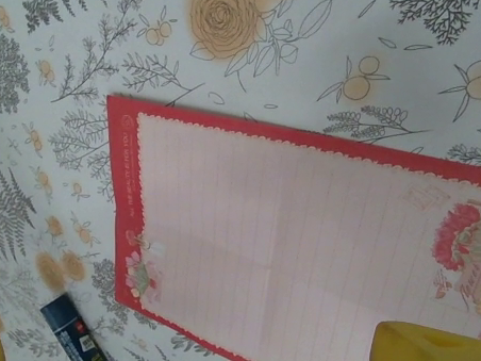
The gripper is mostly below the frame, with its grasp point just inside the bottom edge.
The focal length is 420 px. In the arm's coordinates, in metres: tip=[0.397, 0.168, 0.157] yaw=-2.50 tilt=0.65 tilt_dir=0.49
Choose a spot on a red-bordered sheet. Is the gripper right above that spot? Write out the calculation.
Red-bordered sheet: pixel (270, 242)
Spot straight below the gripper: (361, 177)
Gap right in the picture: about -0.045 m
Gap up in the picture: about -0.048 m
Picture right, in the arm's axes = (cos(yaw), sin(yaw)) = (cos(-2.50), sin(-2.50)) = (-0.801, -0.598)
Picture up, in the arm's axes = (-sin(yaw), cos(yaw)) = (0.598, -0.801)
Move = gap right * picture right + gap up * picture up = -0.045 * (-0.801, -0.598) + (-0.048) * (0.598, -0.801) = (0.007, 0.065) m
New position = tip + move = (0.397, 0.168) + (0.007, 0.065) = (0.404, 0.233) m
Distance to move = sqrt(0.007^2 + 0.065^2) = 0.065 m
Lined up (within 0.02 m)? 0.065 >= 0.02, so no
